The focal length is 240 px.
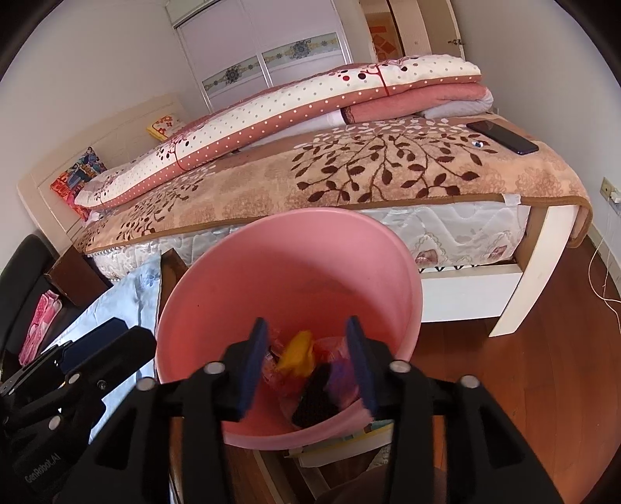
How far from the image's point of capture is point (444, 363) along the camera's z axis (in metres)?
0.52

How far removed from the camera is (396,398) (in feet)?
0.21

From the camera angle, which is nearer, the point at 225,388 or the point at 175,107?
the point at 225,388

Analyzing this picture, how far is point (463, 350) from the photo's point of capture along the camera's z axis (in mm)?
525

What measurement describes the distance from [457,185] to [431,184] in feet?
0.13

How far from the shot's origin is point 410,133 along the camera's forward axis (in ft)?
1.19

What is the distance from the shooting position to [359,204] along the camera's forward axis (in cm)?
32.6

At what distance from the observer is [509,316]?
17.00 inches

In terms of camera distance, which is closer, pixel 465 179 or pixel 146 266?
pixel 465 179

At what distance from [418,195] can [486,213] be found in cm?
13.0

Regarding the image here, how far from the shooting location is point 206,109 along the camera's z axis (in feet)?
7.26

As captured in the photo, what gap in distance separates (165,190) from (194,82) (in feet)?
8.24

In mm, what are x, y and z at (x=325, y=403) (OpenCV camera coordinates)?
(19, 156, 232)

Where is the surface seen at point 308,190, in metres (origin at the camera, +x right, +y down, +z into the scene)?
(-0.001, -0.112, 0.353)

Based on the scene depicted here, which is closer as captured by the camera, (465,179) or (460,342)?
(465,179)

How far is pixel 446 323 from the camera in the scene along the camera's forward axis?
595 millimetres

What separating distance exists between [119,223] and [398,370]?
0.87 meters
